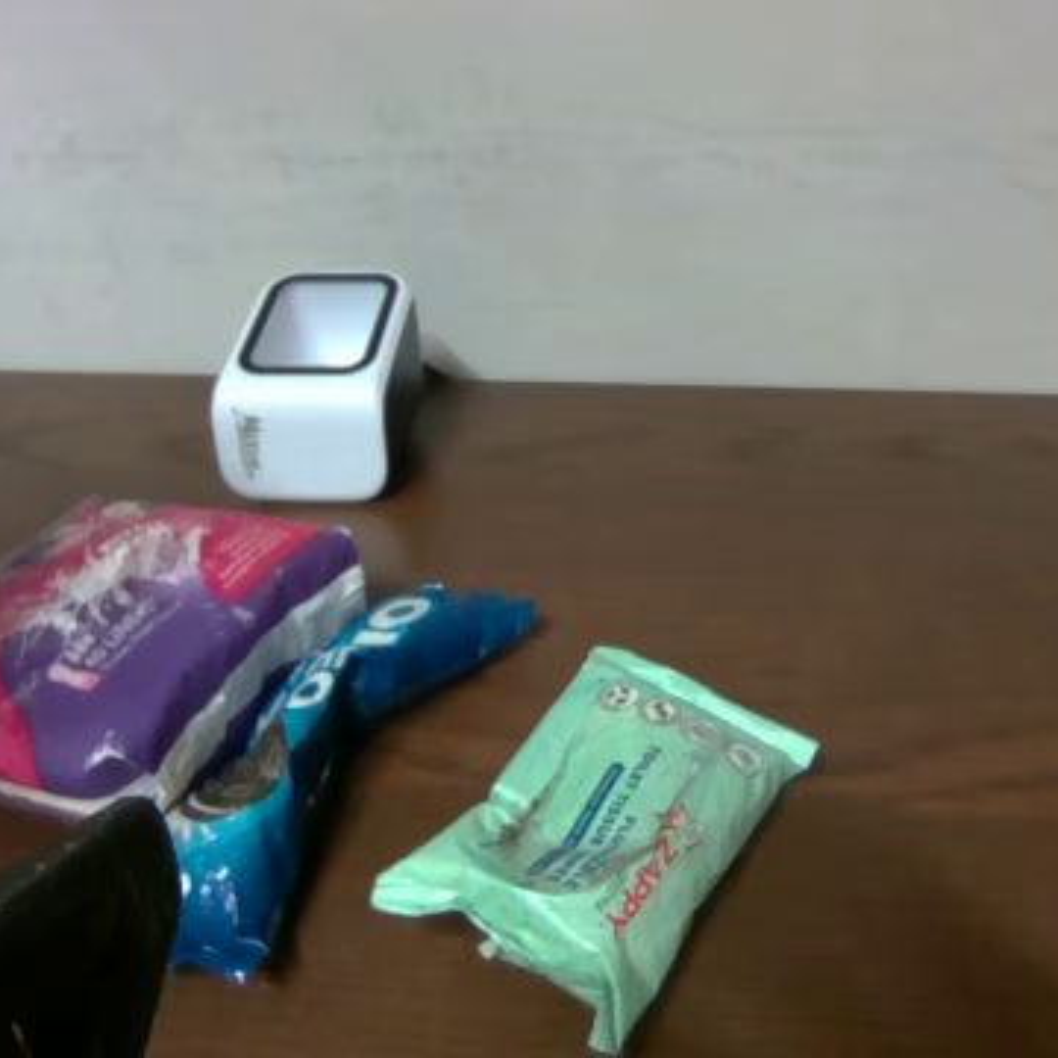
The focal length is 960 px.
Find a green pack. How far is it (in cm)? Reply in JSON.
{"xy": [577, 865], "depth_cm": 25.7}
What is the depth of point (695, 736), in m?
0.301
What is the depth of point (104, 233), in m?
0.603
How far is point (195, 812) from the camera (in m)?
0.272
